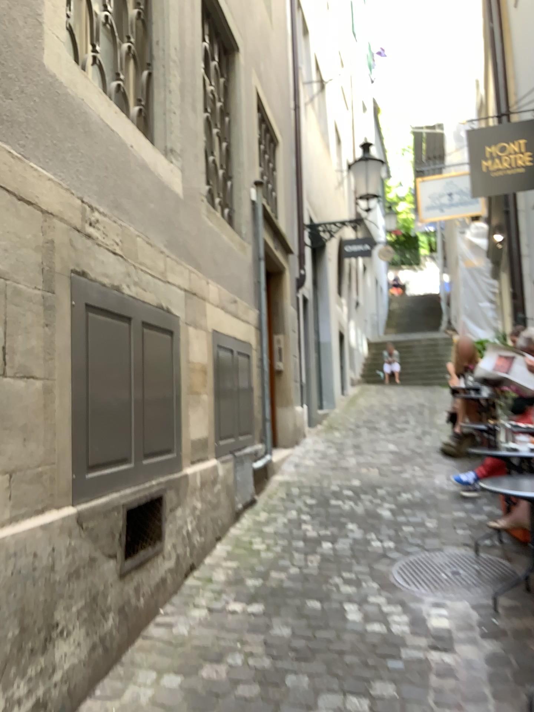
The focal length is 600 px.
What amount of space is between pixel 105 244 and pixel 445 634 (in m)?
2.24

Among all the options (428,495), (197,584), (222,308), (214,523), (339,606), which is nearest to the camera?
(339,606)

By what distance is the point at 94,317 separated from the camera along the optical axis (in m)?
2.45

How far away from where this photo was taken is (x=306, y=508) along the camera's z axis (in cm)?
464

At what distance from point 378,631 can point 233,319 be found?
8.57 feet

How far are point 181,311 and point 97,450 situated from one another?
4.04ft

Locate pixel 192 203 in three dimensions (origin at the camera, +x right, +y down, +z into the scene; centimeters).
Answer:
(-49, -96, 384)

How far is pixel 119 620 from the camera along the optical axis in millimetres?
2469

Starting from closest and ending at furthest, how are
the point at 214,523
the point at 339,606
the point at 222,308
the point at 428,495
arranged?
the point at 339,606, the point at 214,523, the point at 222,308, the point at 428,495

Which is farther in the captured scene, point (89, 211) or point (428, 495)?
point (428, 495)

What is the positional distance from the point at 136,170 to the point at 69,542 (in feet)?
5.87

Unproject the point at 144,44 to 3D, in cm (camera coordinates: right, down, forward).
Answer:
(-73, -183, 356)

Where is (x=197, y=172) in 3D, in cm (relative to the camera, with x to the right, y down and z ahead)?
(-47, -120, 398)

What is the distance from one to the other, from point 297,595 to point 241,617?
1.21 feet

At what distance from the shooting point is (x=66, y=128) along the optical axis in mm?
2322

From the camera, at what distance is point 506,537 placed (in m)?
3.71

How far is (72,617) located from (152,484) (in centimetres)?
84

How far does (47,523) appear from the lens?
2.00 meters

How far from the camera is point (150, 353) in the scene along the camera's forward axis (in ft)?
9.76

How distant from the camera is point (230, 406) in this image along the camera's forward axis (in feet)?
14.6

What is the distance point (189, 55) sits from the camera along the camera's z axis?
3949 mm

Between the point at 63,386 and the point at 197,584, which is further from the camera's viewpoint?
the point at 197,584

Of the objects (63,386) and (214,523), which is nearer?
(63,386)
